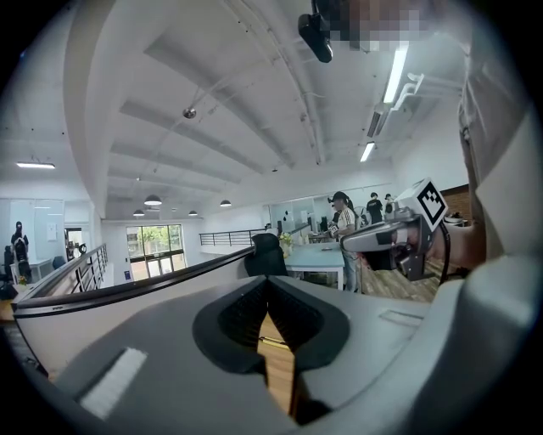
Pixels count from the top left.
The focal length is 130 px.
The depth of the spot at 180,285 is 0.55 m.
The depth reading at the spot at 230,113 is 2.40 m.
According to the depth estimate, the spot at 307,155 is 4.64 m from the camera.
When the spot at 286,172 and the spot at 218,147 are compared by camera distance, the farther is the spot at 286,172.
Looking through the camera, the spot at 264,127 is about 2.85 m away.
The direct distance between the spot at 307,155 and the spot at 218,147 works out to 3.28 m.
